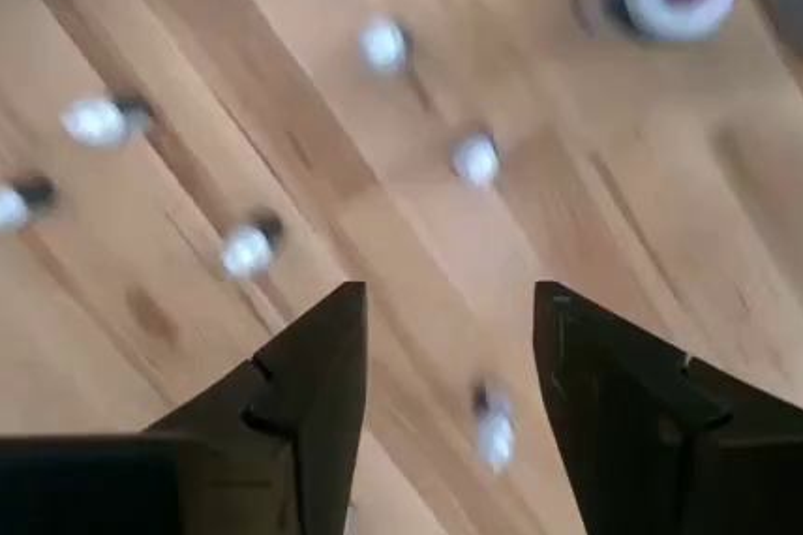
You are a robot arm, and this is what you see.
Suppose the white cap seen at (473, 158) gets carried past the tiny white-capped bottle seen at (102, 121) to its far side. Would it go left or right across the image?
left

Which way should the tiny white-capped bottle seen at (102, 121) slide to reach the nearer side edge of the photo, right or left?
left

